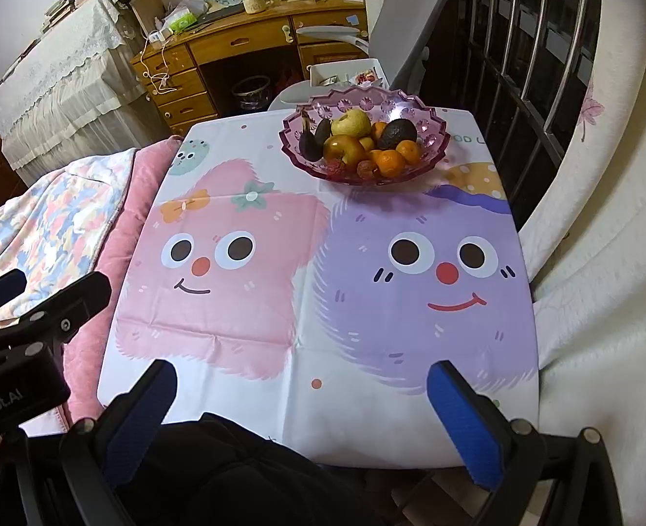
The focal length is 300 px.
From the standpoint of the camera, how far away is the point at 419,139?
0.475 m

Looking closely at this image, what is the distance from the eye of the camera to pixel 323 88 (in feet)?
1.973

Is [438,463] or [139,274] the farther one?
[139,274]

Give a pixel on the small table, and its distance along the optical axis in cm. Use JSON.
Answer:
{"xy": [252, 378], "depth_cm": 35.8}

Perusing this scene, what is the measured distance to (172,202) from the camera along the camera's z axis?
1.735 ft

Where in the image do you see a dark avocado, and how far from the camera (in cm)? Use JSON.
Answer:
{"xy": [396, 132], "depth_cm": 44.9}

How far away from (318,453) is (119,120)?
178.0cm

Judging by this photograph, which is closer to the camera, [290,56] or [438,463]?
[438,463]

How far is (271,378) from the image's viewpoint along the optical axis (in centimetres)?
35.5

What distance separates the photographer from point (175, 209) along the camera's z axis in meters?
0.516

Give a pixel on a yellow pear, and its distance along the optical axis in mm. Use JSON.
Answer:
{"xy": [351, 122], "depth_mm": 467}

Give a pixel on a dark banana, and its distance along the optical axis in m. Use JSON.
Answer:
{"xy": [311, 141], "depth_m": 0.409}

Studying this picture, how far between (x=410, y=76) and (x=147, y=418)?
79.8 cm

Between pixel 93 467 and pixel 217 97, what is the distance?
5.621ft

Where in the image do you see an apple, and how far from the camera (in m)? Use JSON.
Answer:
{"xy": [343, 148], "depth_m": 0.421}

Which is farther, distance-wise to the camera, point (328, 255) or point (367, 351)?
point (328, 255)

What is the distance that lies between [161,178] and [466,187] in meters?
0.812

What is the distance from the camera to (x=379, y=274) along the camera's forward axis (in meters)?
0.403

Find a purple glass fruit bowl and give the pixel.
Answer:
(427,120)

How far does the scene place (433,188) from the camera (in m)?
0.460

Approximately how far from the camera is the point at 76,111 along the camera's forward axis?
109.9 cm

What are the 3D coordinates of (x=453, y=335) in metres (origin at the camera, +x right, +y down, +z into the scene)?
(0.169, 0.091, 0.350)

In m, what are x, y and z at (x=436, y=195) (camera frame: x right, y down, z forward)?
(0.185, -0.111, 0.454)
